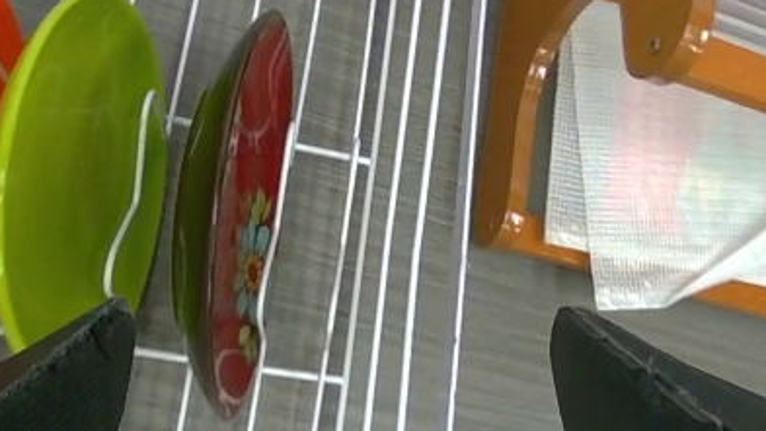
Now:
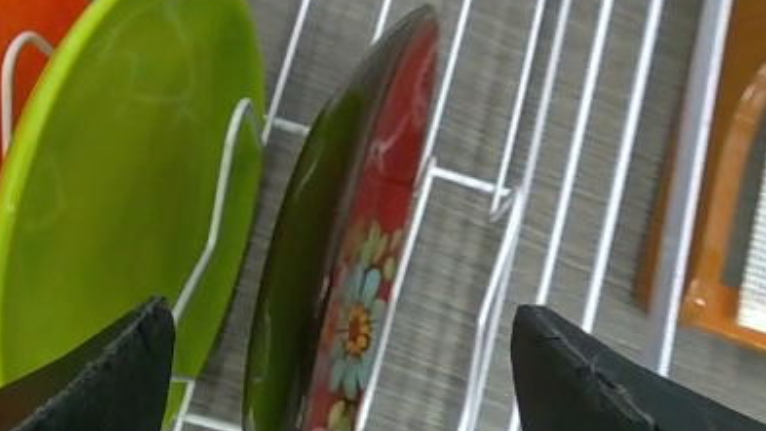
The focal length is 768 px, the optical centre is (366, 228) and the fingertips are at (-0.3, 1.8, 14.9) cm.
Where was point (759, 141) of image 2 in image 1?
[545, 105]
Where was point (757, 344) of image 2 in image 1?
[563, 258]
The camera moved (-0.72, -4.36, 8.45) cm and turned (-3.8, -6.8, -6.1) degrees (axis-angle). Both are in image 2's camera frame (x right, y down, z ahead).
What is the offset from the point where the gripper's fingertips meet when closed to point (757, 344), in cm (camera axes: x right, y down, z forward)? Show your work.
In image 1: (563, 258)
Lens distortion: small
Without the rotation = (563, 258) rotated by (3.8, 6.8, 6.1) degrees = (661, 234)
Parallax in y = 234 - 344 = -110 px
Pixels from centre = 234 - 228 = 6 px
Depth = (focal length × move down - pixels from centre × move ahead) / parallax = (768 × (-4.36) - 6 × 8.45) / (-110) = (-3348.48 - 50.7) / (-110) = -3399.18 / (-110) = 30.9 cm
Right of the camera ≈ 15.9 cm
Down from the camera ≈ 4.7 cm
Offset = (right, down, depth) - fingertips = (15.9, 4.7, 30.9) - (-0.3, 1.8, 14.9) = (16.2, 2.9, 16.0) cm
Between the fingers? no
